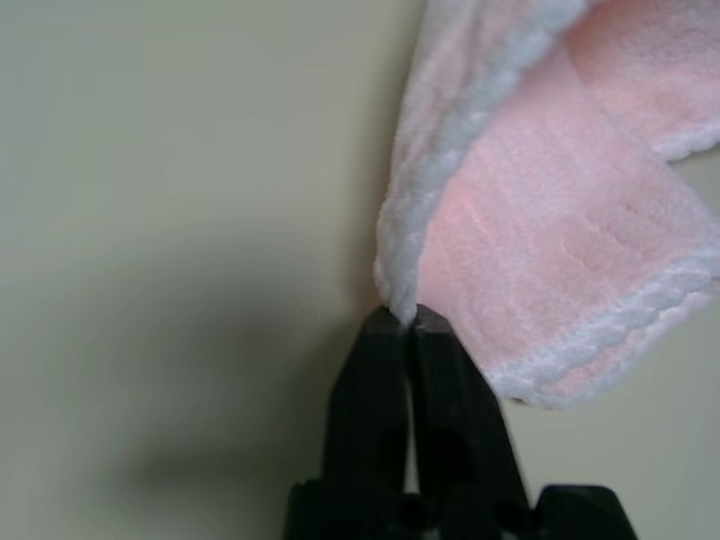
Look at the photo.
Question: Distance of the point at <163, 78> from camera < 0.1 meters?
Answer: no

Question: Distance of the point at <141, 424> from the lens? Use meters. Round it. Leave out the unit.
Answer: 0.11

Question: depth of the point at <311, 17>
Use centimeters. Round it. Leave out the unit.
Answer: 18

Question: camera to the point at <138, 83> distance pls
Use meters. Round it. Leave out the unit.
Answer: 0.15

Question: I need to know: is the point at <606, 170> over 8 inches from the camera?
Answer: no

